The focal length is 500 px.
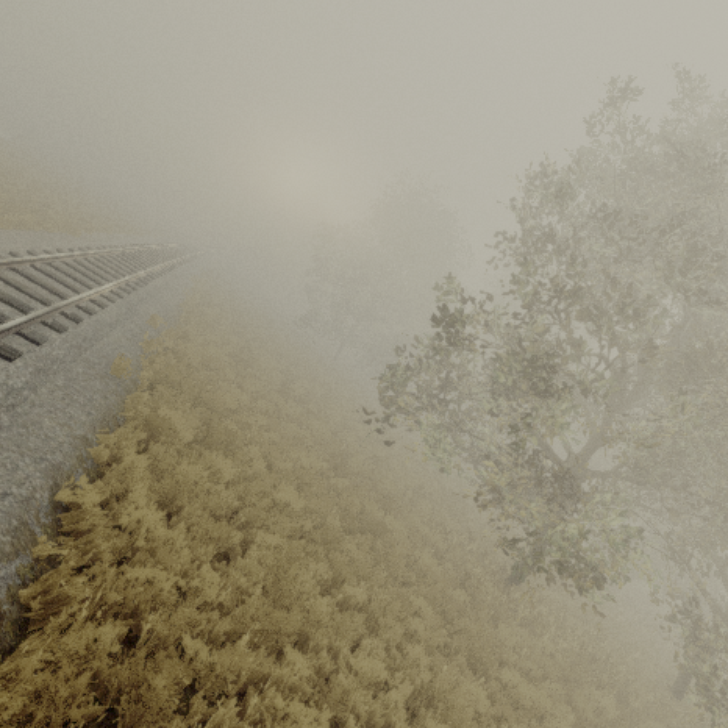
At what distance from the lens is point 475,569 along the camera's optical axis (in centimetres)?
1411

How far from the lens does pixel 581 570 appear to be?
11.6 m

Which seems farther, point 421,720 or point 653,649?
point 653,649

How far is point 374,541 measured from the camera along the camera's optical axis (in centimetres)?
1229

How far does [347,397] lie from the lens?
2990 centimetres

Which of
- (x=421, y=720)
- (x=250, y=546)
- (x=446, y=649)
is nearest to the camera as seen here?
(x=421, y=720)

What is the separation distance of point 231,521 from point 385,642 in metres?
3.27

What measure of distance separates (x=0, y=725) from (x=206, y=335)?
1750 centimetres

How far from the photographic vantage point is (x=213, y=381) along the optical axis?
15083mm

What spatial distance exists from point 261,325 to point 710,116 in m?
27.6

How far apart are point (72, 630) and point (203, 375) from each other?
1096cm

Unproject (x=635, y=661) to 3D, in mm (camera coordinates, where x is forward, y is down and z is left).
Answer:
(17223, 9969, -9191)

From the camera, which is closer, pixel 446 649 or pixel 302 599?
pixel 302 599

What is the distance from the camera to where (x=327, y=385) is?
28171 mm

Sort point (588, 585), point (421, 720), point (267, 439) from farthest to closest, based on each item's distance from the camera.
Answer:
point (267, 439), point (588, 585), point (421, 720)

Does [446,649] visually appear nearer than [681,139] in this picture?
Yes

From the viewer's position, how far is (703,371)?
11325 mm

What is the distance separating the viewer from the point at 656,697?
14.7 meters

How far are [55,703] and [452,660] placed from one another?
6969 millimetres
